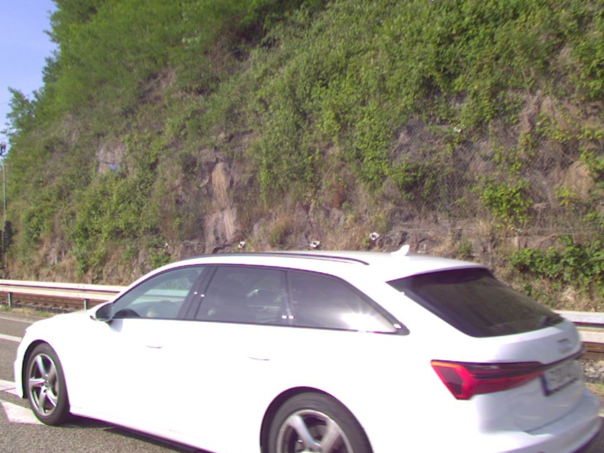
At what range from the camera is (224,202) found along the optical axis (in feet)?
65.3

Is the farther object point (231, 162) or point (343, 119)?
point (231, 162)

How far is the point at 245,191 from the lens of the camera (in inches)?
769

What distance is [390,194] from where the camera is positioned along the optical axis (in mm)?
16192

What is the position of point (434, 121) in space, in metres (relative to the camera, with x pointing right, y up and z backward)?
(3.12, 2.43, -15.23)

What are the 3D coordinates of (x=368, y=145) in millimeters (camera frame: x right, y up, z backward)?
(1746, 2088, -16837)

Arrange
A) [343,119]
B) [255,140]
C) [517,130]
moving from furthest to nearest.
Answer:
[255,140]
[343,119]
[517,130]

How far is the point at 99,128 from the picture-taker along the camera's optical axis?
87.6ft

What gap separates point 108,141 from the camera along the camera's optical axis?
1014 inches

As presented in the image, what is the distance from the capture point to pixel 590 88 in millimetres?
13827

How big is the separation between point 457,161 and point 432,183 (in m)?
0.75

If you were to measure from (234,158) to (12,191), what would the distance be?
20976mm

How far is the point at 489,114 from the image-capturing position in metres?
15.0

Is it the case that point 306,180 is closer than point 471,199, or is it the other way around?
point 471,199

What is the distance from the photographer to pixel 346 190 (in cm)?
1766

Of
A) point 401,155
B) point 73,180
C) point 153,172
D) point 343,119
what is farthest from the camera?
point 73,180

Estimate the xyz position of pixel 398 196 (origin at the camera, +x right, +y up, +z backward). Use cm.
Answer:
(240, 75, -1604)

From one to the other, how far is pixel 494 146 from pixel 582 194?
2.15m

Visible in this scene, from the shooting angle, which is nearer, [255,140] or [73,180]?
[255,140]

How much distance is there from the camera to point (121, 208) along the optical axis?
24.2 meters

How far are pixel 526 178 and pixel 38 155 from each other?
101ft

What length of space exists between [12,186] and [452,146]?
92.1 feet

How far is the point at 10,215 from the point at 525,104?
2602cm
